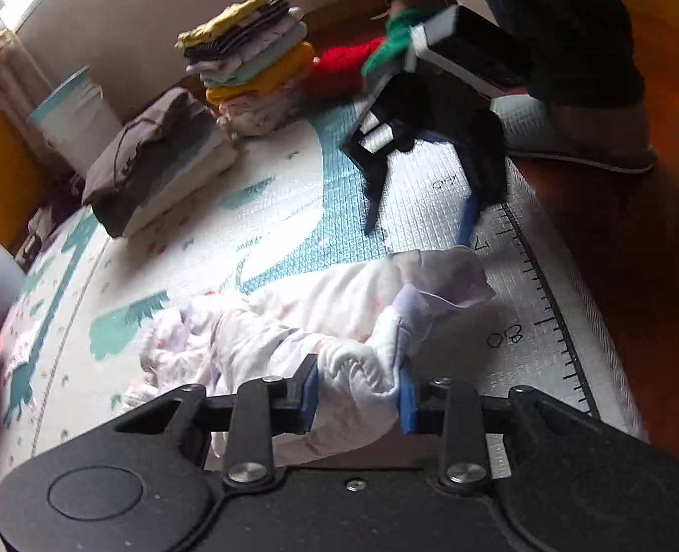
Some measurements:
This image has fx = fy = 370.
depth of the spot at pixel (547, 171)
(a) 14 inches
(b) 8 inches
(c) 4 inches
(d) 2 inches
(a)
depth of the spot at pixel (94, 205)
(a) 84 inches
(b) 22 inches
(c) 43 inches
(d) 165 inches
(b)
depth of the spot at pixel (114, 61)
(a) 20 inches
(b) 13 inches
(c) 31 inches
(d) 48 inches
(d)
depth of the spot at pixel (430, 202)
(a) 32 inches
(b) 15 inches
(b)
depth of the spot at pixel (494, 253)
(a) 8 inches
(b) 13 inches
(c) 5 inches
(b)
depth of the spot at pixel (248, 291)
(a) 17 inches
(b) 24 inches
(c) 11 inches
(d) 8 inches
(a)
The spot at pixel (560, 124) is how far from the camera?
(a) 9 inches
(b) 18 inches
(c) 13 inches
(c)
